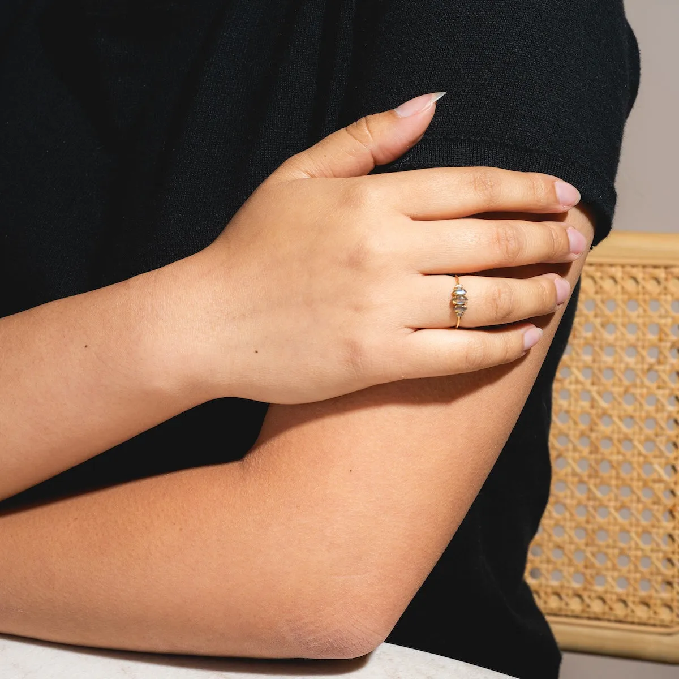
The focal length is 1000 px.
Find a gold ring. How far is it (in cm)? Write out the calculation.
Position in the image: (459, 299)
Endpoints: (456, 274), (459, 326)
Apparent size = √((459 - 456)² + (326 - 274)²) = 52 px
True size ≈ 2.0 cm
Depth = focal length · true size / apparent size = 1000 · 2.0 / 52 = 38.5 cm
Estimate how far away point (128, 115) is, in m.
0.513
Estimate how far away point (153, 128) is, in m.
0.501
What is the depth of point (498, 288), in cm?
38.1
